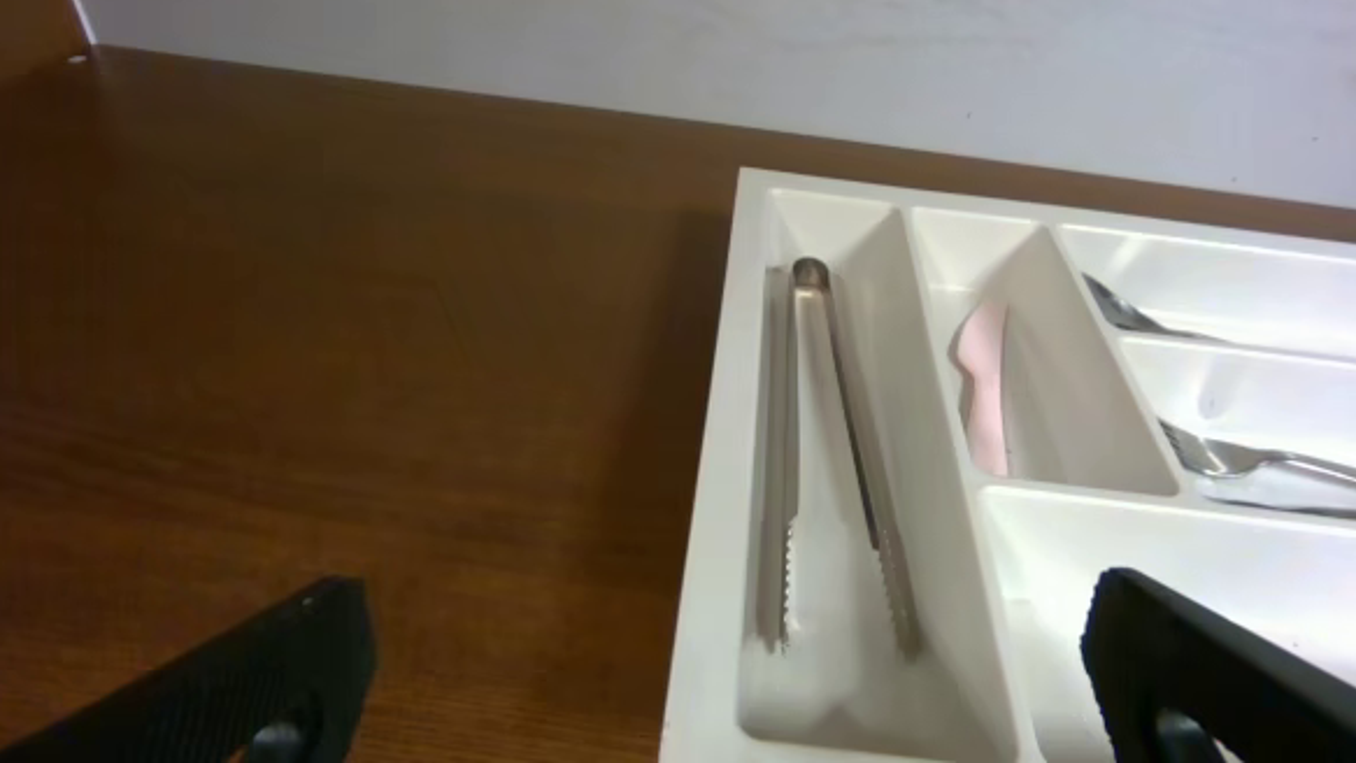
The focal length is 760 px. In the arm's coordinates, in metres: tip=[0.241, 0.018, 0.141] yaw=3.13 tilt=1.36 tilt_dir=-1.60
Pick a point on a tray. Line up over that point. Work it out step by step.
Tray: pixel (1340, 380)
Where the gripper would land: below the picture
Gap right in the picture ≈ 0.287 m
Gap up in the picture ≈ 0.202 m
Picture right, in the arm's axes = (cos(yaw), sin(yaw)) = (cos(3.13), sin(3.13)) = (-1.000, 0.012)
Picture up, in the arm's axes = (-sin(yaw), cos(yaw)) = (-0.012, -1.000)
Move = gap right * picture right + gap up * picture up = 0.287 * (-1.000, 0.012) + 0.202 * (-0.012, -1.000) = (-0.289, -0.199) m
Goal = tip + move = (0.241, 0.018) + (-0.289, -0.199) = (-0.048, -0.181) m
Length of the move = sqrt((-0.289)^2 + (-0.199)^2) = 0.351 m
Lined up before the move (within 0.02 m)? 0.351 >= 0.02, so no
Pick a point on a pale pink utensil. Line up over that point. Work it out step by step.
Pale pink utensil: pixel (982, 331)
Where the gripper would land: below the picture
Gap right in the picture ≈ 0.148 m
Gap up in the picture ≈ 0.267 m
Picture right, in the arm's axes = (cos(yaw), sin(yaw)) = (cos(3.13), sin(3.13)) = (-1.000, 0.012)
Picture up, in the arm's axes = (-sin(yaw), cos(yaw)) = (-0.012, -1.000)
Move = gap right * picture right + gap up * picture up = 0.148 * (-1.000, 0.012) + 0.267 * (-0.012, -1.000) = (-0.151, -0.265) m
Goal = tip + move = (0.241, 0.018) + (-0.151, -0.265) = (0.090, -0.247) m
Length of the move = sqrt((-0.151)^2 + (-0.265)^2) = 0.305 m
Lined up before the move (within 0.02 m)? 0.305 >= 0.02, so no
